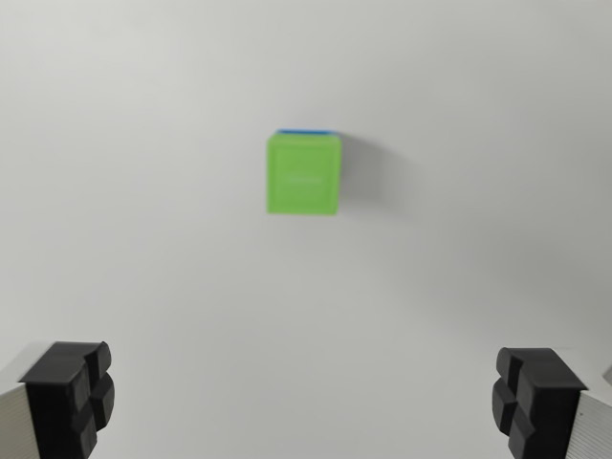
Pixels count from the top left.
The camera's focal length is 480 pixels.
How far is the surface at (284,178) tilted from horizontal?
3 deg

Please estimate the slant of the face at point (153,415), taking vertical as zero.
90 deg

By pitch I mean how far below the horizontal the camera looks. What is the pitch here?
75 deg

